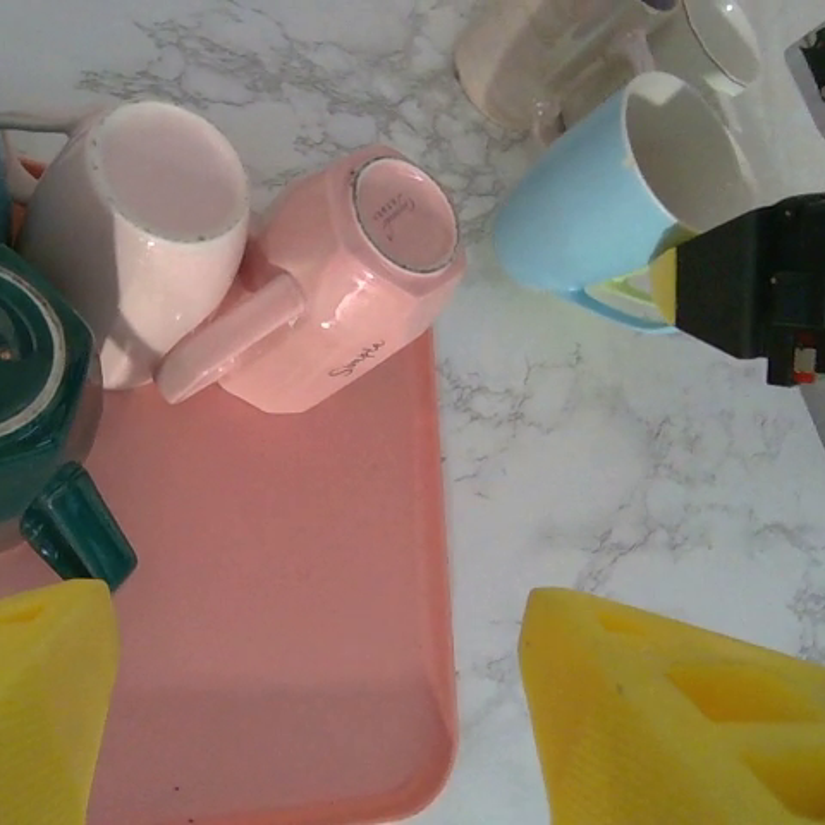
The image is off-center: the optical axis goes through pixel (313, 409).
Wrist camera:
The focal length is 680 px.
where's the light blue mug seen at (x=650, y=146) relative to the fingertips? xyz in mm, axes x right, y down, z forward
178, -169, 259
